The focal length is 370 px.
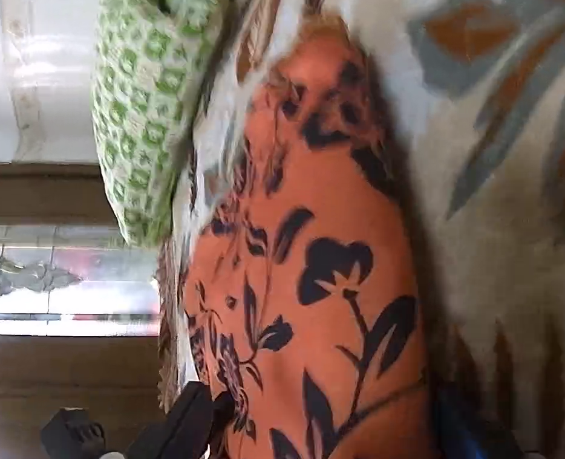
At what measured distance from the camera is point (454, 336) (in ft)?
0.385

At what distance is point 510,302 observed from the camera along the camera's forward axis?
0.327 feet

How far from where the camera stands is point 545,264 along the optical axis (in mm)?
89

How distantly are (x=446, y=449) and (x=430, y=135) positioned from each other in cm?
11.9

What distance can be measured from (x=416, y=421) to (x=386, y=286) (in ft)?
0.137

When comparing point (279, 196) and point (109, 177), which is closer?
point (279, 196)

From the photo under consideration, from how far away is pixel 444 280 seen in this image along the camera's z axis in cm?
12.7

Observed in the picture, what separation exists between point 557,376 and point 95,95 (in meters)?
0.713

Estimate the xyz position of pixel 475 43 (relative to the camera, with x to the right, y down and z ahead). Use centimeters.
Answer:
(7.4, -7.8, 12.3)

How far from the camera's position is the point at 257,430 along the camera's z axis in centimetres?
15.2

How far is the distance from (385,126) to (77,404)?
1092mm

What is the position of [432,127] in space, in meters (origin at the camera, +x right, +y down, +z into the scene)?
(0.061, -0.044, 0.142)

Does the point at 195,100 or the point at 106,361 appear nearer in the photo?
the point at 195,100

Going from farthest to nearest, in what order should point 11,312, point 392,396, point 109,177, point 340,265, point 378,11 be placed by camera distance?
point 11,312, point 109,177, point 378,11, point 340,265, point 392,396

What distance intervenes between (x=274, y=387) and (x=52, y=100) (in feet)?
3.987

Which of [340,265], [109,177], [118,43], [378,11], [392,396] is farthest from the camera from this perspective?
[109,177]

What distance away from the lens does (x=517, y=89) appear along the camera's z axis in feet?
0.343

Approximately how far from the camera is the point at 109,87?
524mm

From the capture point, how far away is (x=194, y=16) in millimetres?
422

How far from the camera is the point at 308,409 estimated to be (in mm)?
111

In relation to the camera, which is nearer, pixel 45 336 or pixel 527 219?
pixel 527 219

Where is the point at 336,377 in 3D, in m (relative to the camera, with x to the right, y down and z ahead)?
(0.016, 0.045, 0.106)

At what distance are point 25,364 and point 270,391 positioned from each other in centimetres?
107.8
